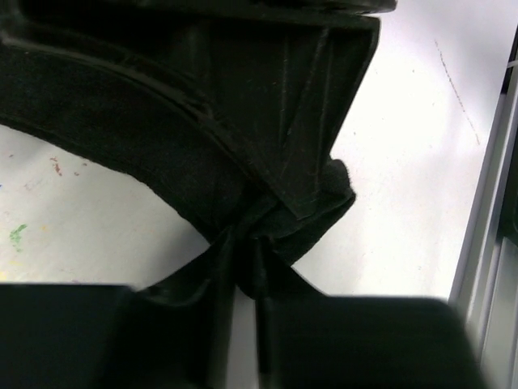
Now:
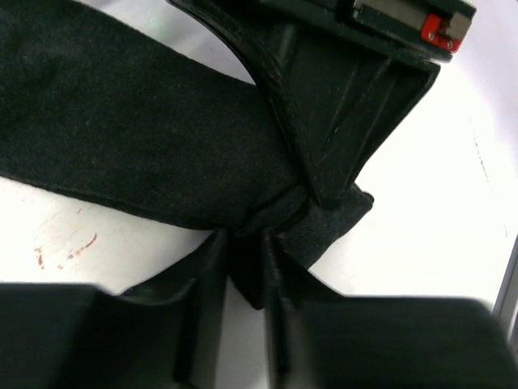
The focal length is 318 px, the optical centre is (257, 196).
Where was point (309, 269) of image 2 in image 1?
on the gripper
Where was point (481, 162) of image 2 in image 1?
[449, 80]
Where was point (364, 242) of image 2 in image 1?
[351, 149]
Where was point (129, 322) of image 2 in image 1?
on the gripper
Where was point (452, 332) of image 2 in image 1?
on the gripper
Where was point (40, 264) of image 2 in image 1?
[58, 171]
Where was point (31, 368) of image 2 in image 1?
on the gripper
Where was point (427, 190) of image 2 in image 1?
[403, 103]
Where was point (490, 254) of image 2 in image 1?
[466, 159]
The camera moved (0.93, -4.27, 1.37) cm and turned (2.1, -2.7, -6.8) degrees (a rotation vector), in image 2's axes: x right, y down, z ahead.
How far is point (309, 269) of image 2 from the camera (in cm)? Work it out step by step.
In image 1: it moves with the camera, so can't triangulate
Depth by eye ≈ 9.3 cm
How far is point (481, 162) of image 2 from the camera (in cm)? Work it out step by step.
In image 1: (449, 80)
Lens distortion: small
Corrected for the turn = (449, 80) rotated by (-2.1, 2.7, 6.8) degrees = (480, 114)
Disparity in y = 114 - 162 = -48 px
Pixels from centre = 114 - 196 = -82 px
Depth = (focal length × move down - pixels from centre × move ahead) / disparity = (318 × (-4.27) - (-82) × 1.37) / (-48) = (-1357.86 - (-112.34)) / (-48) = -1245.52 / (-48) = 25.9 cm
